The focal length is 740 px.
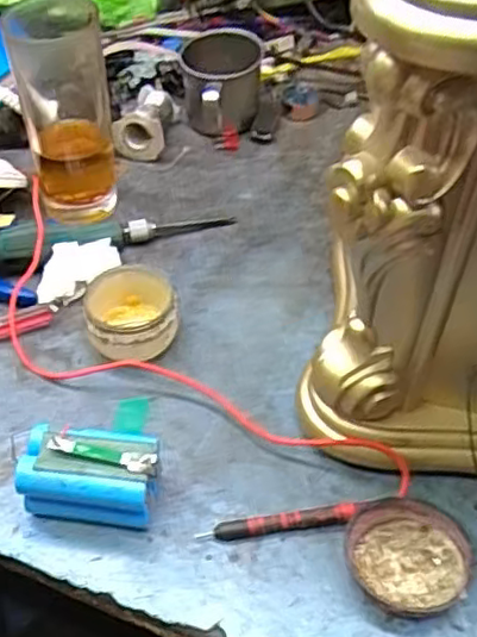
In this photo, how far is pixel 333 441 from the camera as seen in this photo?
1.421 ft

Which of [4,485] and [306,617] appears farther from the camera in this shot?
[4,485]

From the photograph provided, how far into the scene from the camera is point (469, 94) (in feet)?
0.890

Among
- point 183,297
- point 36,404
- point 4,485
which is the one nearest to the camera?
point 4,485

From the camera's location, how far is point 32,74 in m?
0.623

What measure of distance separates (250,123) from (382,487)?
1.241 ft

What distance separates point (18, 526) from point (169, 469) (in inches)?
3.72

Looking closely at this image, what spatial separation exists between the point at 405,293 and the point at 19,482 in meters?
0.221

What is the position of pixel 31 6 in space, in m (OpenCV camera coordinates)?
(-0.147, -0.218, 0.529)

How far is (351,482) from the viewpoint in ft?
1.433

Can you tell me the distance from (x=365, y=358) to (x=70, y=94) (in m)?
0.402

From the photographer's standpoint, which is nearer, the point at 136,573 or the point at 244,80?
the point at 136,573

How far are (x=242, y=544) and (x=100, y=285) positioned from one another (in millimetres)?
203

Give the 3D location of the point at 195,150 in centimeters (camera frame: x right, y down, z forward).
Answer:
(-4.0, -14.5, 66.8)

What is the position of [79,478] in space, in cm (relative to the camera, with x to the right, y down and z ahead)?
(-8.5, 8.5, 38.0)

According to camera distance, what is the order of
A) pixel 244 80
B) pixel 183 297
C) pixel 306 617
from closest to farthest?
pixel 306 617 → pixel 183 297 → pixel 244 80

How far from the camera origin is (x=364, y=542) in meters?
0.404

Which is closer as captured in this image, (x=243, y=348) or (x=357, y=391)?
(x=357, y=391)

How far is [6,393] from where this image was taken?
0.473m

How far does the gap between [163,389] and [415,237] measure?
0.213 meters

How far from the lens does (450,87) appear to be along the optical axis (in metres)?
0.268

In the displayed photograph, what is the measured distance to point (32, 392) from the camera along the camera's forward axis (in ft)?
1.554

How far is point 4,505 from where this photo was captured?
0.414 meters
